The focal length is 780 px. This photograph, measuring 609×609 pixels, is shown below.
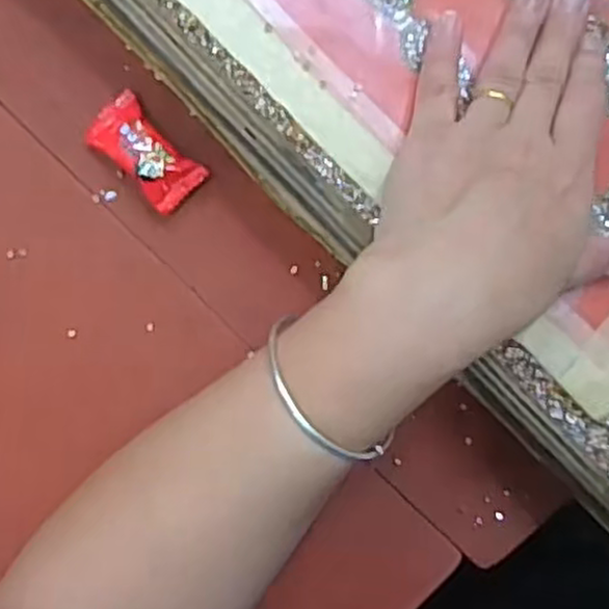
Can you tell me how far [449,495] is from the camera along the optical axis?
0.37 meters

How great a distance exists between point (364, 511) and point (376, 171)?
0.16 metres

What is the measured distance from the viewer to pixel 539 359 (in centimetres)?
34.0

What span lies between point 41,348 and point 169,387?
0.06 metres

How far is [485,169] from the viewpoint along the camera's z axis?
0.29 meters

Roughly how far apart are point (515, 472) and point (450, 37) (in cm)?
20.1

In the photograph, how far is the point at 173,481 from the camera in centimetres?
27.7

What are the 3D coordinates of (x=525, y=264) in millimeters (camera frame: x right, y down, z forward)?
(79, -14, 277)

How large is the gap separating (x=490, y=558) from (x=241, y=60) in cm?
25.7

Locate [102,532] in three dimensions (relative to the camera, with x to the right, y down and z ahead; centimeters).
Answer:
(-7.4, 8.3, 28.2)

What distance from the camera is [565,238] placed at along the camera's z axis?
0.29 m

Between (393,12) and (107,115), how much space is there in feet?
0.42

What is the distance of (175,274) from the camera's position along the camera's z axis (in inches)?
13.44

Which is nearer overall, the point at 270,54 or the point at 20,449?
the point at 270,54

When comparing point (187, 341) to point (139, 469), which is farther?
point (187, 341)

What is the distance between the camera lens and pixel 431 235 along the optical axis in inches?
10.91

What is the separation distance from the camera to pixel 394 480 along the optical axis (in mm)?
365

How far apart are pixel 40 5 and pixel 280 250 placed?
0.476 ft

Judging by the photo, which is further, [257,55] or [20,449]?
[20,449]

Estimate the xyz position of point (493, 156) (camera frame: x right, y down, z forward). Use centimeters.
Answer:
(7.2, -5.6, 29.5)

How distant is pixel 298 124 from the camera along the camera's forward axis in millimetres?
318
